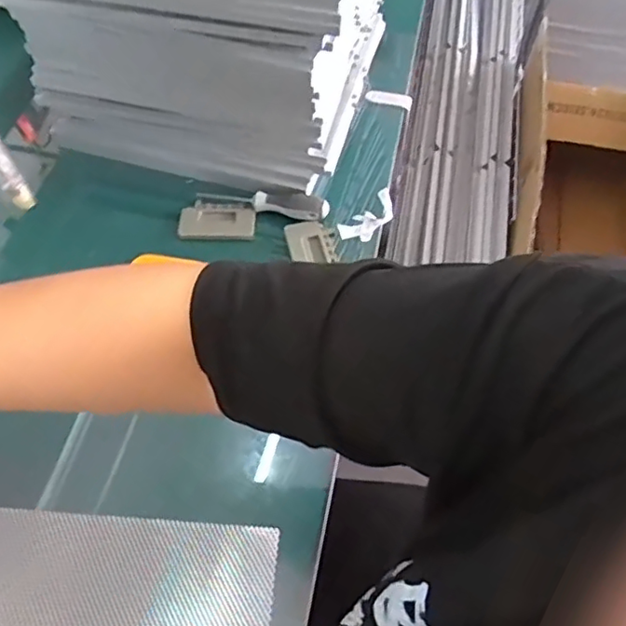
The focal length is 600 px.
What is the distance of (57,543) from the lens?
0.509m

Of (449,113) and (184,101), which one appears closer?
(184,101)

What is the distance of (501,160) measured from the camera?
96.5cm

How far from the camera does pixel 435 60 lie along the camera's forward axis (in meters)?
1.104

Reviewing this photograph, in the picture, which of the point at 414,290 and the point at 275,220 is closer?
the point at 414,290

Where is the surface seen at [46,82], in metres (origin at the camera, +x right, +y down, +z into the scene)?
(-0.301, -0.260, 0.678)

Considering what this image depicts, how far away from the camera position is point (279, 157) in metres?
0.671

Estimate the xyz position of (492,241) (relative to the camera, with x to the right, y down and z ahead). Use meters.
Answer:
(0.281, -0.112, 0.941)

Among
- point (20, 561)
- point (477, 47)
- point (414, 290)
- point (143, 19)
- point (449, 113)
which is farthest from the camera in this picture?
point (477, 47)

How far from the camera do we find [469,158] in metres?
0.972

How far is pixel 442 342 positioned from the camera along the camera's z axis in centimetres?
29.2

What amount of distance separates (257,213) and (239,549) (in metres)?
0.370

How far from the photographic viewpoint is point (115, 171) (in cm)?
78.6

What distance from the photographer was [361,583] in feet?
1.922

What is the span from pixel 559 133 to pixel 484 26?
1.010ft

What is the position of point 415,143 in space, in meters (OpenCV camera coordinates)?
(0.167, -0.274, 0.976)

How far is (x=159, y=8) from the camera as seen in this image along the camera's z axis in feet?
1.772

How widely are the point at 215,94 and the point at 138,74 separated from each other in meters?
0.087

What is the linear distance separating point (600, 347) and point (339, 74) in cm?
54.5

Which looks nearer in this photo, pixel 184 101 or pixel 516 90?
pixel 184 101

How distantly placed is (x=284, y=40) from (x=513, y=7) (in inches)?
34.83

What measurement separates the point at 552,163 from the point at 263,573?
91.0 centimetres

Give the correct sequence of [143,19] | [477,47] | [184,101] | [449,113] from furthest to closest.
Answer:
[477,47] → [449,113] → [184,101] → [143,19]
